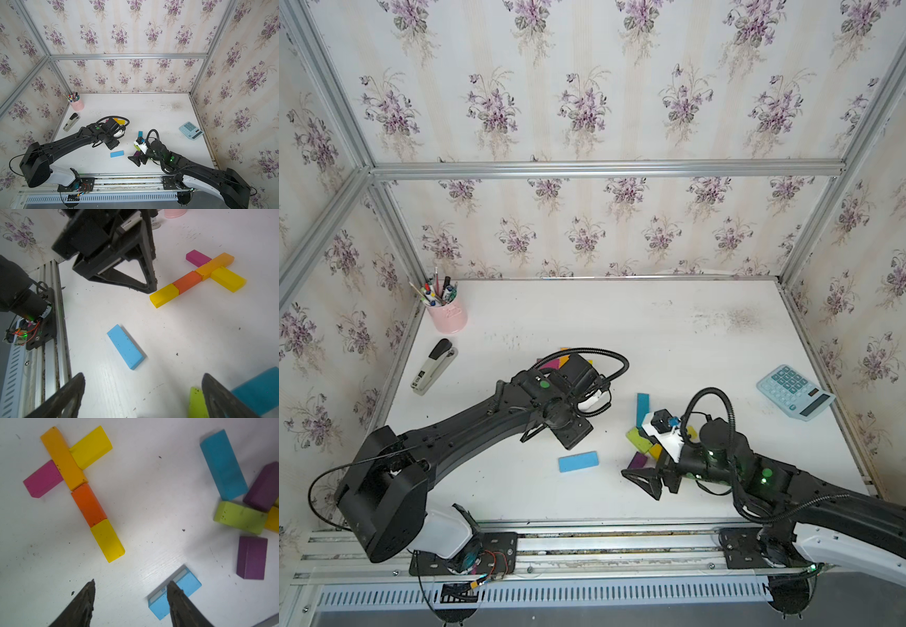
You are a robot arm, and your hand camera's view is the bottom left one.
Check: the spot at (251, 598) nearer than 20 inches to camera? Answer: Yes
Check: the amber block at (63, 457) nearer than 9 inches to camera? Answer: Yes
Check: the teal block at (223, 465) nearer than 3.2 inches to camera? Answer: No
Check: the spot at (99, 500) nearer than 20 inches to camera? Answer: Yes
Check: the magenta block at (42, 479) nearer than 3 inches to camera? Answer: No
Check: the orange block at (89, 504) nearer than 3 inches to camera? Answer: No
